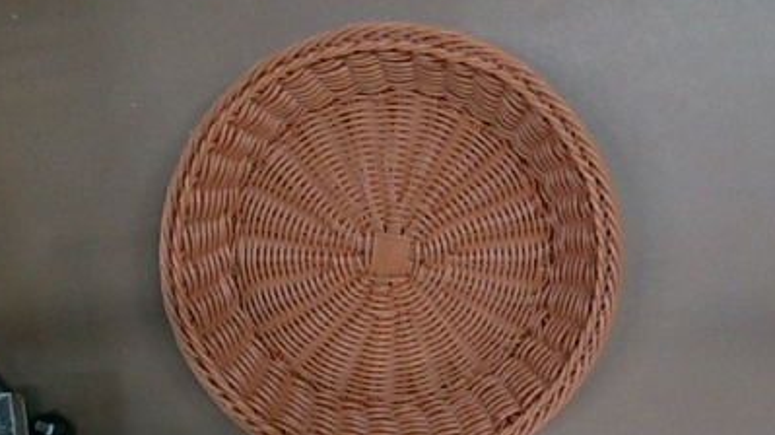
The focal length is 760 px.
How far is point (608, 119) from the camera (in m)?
0.516
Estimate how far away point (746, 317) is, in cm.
54.5
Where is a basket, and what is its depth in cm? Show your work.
Location: (391, 235)
Edge pixels: (229, 413), (553, 89)
Span in pixels = √((553 − 229)² + (413 − 89)²) = 458 px
Physical span ≈ 29.2 cm
Distance from the camera = focal length × physical span / span in pixels = 760 × 29.2 / 458 = 48.5 cm
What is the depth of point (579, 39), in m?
0.505
